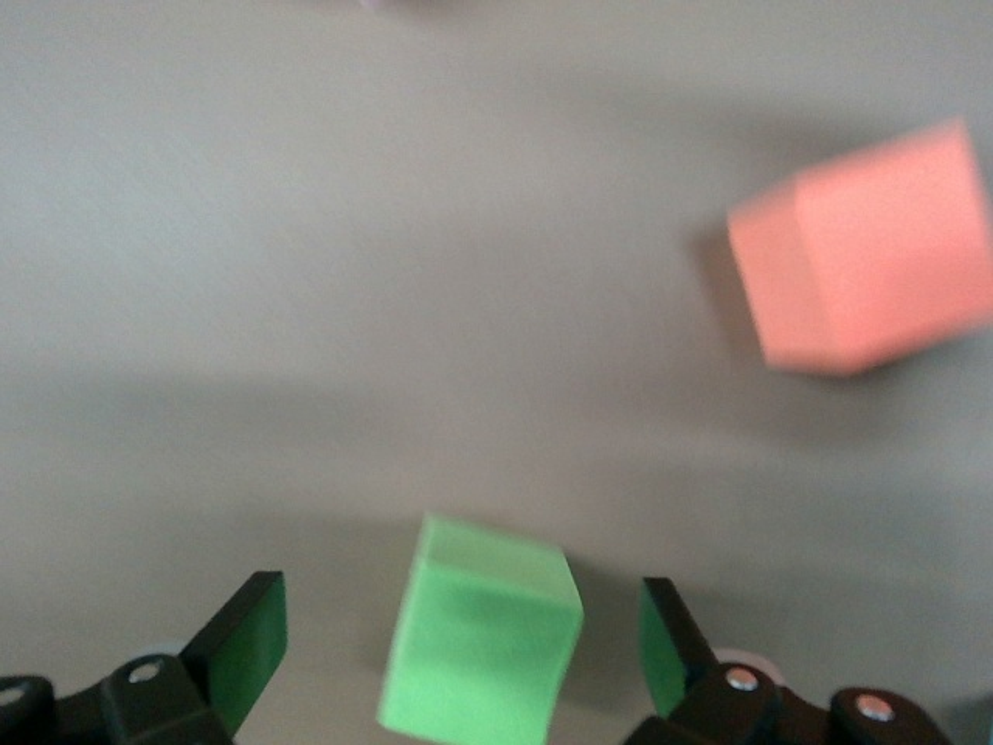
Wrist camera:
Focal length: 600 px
### A tool is carried from the green block at (491, 613) straight over to the pink block at (863, 256). Does it head right or left in the picture?
right

### If the pink block at (863, 256) is tapped gently on its left side as the camera sees it, so it shifts a bit, are the green block at (491, 613) and the pink block at (863, 256) further apart or closer together afterwards?
further apart

